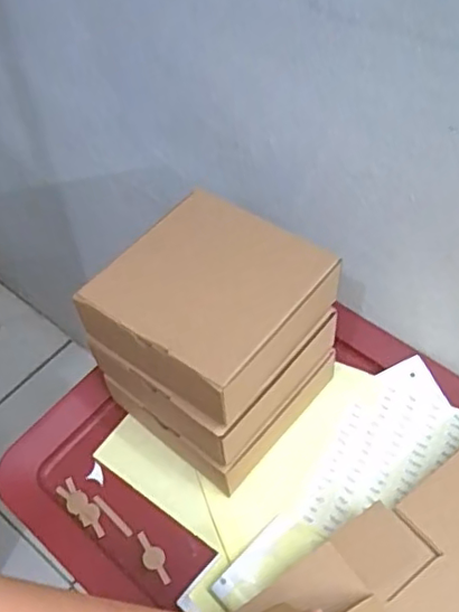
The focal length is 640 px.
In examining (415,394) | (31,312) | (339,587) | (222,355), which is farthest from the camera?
(31,312)

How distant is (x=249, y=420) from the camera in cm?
52.4

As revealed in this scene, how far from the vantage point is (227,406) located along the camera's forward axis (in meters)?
0.477

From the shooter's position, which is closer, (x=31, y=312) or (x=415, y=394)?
(x=415, y=394)

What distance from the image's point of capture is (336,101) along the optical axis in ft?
1.663

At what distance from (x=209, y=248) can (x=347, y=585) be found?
292 millimetres

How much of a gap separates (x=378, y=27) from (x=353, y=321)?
30.6 centimetres

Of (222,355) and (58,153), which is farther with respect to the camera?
(58,153)

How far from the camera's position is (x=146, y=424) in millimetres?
620

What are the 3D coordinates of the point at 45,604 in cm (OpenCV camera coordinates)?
(-9.7, 15.8, 33.4)

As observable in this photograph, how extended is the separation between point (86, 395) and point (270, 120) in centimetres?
32.3

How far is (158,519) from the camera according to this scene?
584 millimetres

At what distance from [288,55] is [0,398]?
119.8cm

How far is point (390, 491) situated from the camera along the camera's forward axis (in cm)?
57.7

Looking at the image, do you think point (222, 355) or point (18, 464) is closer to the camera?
point (222, 355)

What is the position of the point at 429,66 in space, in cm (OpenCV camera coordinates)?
(13.2, -15.9, 42.5)

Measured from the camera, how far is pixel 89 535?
585 millimetres

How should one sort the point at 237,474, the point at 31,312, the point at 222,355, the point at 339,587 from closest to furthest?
the point at 222,355 < the point at 339,587 < the point at 237,474 < the point at 31,312

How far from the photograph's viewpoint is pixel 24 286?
152.2cm

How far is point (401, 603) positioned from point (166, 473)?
23.0 centimetres

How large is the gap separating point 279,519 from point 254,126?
35.5cm

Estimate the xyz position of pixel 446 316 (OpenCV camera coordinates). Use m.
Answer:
(0.201, 0.009, 0.597)

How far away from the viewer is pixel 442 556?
20.47 inches
